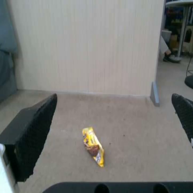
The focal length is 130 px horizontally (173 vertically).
**Find the distance between the spot at (128, 70) and the camera. In millimetres, please.**
About 1091 mm.

**Which one's nearer, the spot at (121, 66) or the spot at (166, 162)?**
The spot at (166, 162).

**The spot at (52, 41) vs the yellow snack wrapper at pixel (93, 145): is the first one nearer the camera?**
No.

